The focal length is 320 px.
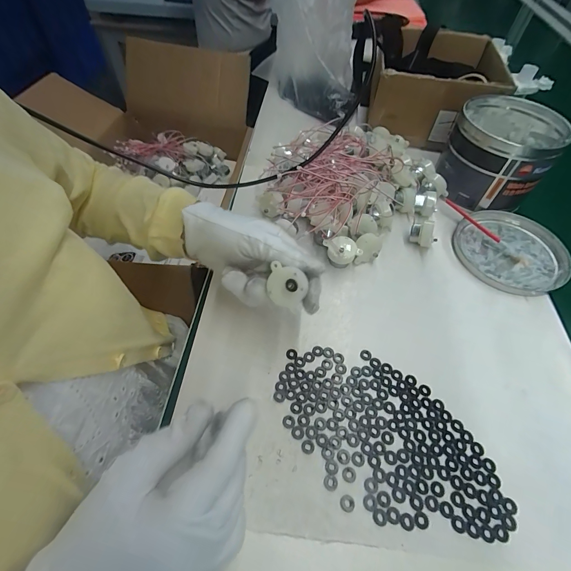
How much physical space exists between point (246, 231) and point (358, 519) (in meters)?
0.237

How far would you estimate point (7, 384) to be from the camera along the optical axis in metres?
0.178

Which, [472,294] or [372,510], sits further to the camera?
[472,294]

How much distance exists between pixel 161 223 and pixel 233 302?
107 millimetres

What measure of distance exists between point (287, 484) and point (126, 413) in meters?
0.147

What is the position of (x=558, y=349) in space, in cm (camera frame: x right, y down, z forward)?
(27.0, 6.4, 31.4)

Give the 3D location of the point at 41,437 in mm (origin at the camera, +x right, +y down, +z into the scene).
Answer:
(-148, 92, 193)

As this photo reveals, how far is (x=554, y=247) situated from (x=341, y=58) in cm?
43.7

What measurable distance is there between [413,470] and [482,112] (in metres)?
0.473

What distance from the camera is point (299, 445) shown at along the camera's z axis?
261 millimetres

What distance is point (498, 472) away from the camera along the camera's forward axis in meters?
0.254

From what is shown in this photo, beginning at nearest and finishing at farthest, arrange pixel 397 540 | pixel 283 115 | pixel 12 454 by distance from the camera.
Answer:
pixel 12 454, pixel 397 540, pixel 283 115

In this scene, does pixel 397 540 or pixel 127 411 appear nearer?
pixel 397 540

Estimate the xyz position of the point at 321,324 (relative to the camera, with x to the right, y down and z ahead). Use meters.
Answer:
(0.037, 0.041, 0.329)

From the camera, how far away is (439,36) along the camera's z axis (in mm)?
544

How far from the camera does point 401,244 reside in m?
0.399

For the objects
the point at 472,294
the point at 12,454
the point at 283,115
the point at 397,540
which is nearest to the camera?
the point at 12,454

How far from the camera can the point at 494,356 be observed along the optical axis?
0.308 m

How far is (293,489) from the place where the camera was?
9.54 inches

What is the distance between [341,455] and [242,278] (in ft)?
0.553

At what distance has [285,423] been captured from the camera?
0.886ft

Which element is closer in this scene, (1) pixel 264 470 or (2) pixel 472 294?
(1) pixel 264 470

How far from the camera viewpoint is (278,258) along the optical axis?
26.7 cm
